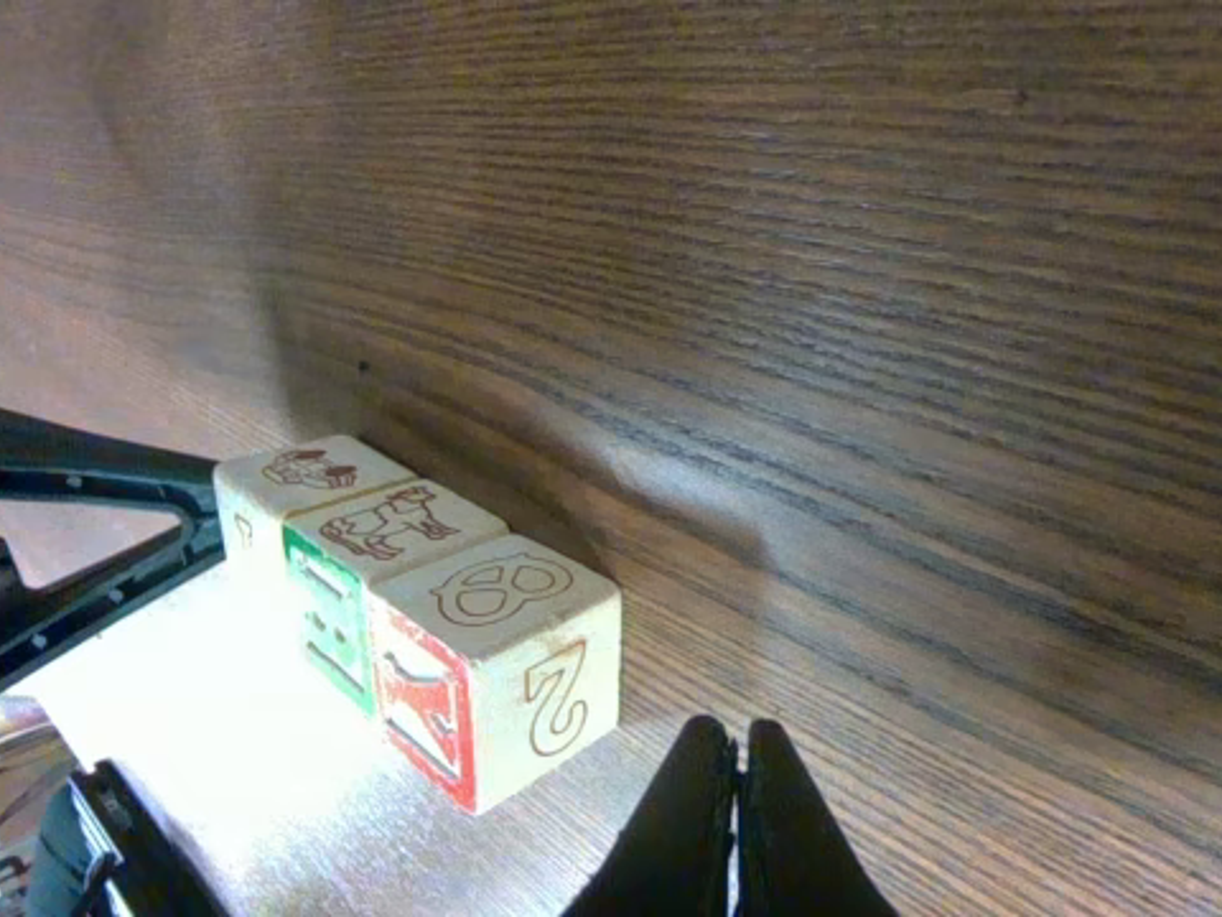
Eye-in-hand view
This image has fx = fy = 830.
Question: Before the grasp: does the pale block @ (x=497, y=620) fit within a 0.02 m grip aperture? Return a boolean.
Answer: False

